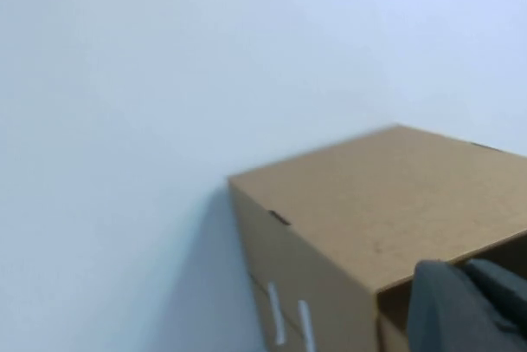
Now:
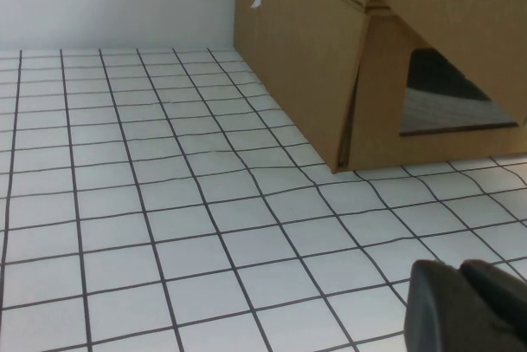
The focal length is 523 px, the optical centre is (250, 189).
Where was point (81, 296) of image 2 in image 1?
out of view
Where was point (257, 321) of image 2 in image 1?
out of view
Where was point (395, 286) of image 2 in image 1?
out of view
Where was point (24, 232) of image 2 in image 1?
out of view
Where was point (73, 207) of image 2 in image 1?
out of view
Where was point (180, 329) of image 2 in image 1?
out of view
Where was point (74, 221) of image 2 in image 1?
out of view
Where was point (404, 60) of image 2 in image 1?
out of view
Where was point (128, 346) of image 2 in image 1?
out of view
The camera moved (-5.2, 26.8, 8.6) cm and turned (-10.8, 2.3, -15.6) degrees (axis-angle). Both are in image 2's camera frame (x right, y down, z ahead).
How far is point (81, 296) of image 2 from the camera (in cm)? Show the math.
Match in image 1: out of view, so can't triangulate
Depth by eye: about 31.9 cm
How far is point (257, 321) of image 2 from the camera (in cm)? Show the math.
Match in image 1: out of view, so can't triangulate
Depth by eye: about 31.3 cm
